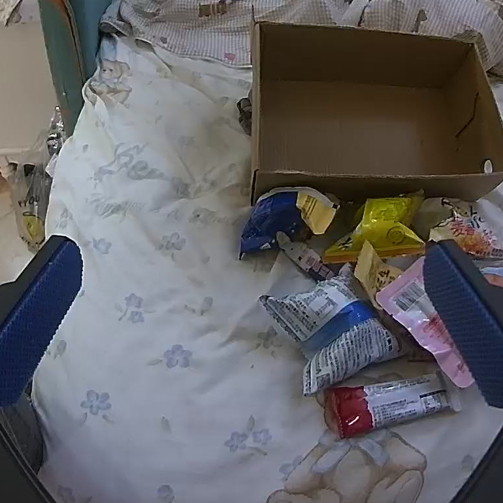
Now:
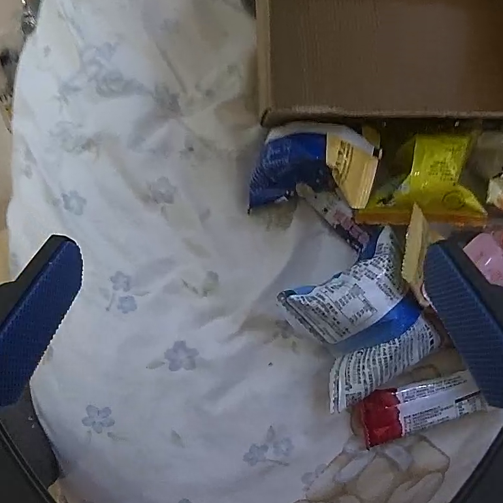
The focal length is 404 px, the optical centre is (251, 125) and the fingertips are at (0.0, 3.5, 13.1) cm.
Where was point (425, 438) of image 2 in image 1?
[397, 435]
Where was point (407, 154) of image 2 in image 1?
[360, 213]
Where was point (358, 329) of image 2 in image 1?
[323, 322]
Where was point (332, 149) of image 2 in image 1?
[301, 199]
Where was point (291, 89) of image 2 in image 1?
[273, 161]
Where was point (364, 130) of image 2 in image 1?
[328, 194]
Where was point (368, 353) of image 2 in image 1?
[333, 344]
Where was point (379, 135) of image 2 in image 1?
[341, 204]
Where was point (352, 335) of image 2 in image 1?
[319, 329]
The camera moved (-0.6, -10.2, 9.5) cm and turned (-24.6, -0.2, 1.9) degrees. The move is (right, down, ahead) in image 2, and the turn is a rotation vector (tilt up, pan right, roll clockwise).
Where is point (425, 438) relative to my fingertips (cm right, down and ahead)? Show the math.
In image 1: (397, 435)
Lens distortion: too large to triangulate
Estimated depth ≈ 19.6 cm
Right of the camera ≈ 12.0 cm
Down from the camera ≈ 21.7 cm
From the fingertips = (right, down, depth) - fingertips = (12.0, 21.7, 19.6) - (0.0, 3.5, 13.1) = (12.0, 18.2, 6.5) cm
Would closing now pinch that exact spot? no
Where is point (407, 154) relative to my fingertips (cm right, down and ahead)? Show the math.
In image 1: (360, 213)
Lens distortion: small
With the camera's turn undone = (360, 213) rotated by (24.6, 0.2, -1.9) degrees = (362, 33)
Shift in y = 33 - 154 = -121 px
Pixels from centre = 33 - 125 = -92 px
Depth = (focal length * move down - pixels from centre * move ahead) / shift = (404 * (-10.2) - (-92) * 9.5) / (-121) = (-4120.8 - (-874)) / (-121) = -3246.8 / (-121) = 26.8 cm
Right of the camera ≈ 11.0 cm
Down from the camera ≈ 2.1 cm
From the fingertips = (right, down, depth) - fingertips = (11.0, 2.1, 26.8) - (0.0, 3.5, 13.1) = (11.0, -1.4, 13.7) cm
Would closing now pinch that exact spot? no
